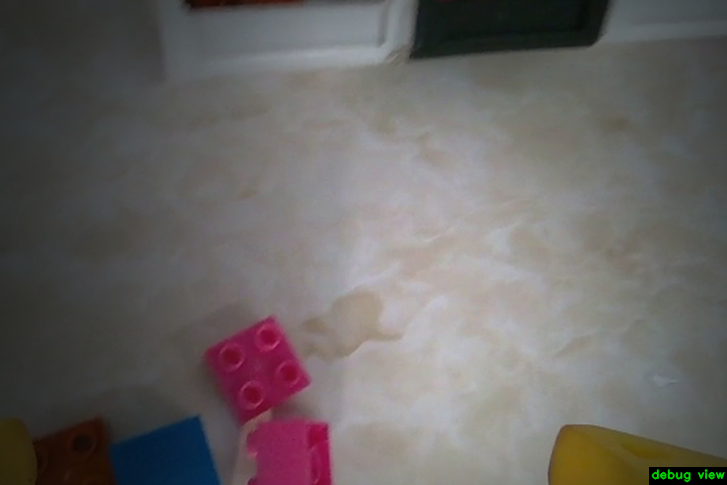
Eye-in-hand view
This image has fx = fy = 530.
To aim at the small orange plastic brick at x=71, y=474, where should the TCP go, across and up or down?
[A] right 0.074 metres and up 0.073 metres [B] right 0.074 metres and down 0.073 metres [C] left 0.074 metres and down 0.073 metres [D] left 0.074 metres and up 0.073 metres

C

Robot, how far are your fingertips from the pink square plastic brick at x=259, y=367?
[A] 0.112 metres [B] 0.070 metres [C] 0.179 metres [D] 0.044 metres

A

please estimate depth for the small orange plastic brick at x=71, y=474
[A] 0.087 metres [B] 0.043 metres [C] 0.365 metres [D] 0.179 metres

D

